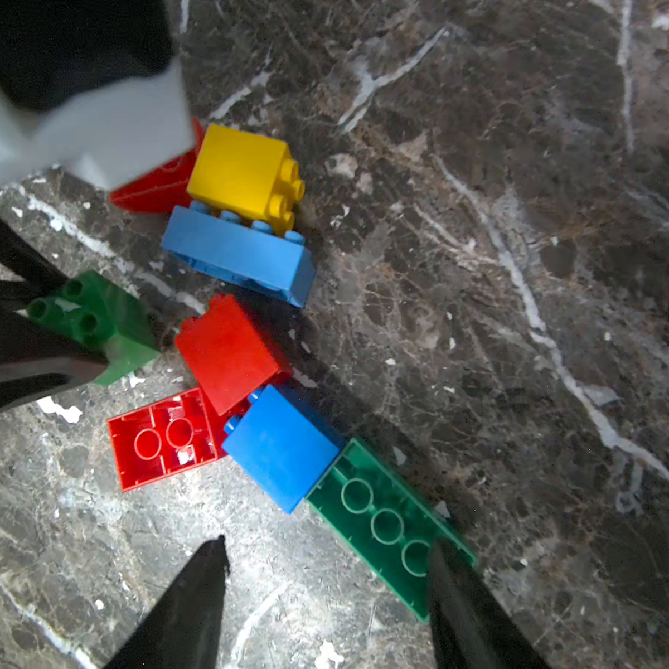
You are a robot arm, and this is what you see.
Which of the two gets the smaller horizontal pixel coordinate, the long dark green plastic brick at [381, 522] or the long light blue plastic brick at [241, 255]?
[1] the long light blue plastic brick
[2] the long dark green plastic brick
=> 1
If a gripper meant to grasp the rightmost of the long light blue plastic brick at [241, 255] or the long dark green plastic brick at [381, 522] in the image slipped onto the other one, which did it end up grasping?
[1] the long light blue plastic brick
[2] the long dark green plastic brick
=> 1
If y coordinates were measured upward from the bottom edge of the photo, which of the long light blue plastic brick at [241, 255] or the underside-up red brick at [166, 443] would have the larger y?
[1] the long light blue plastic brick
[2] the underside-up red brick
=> 1
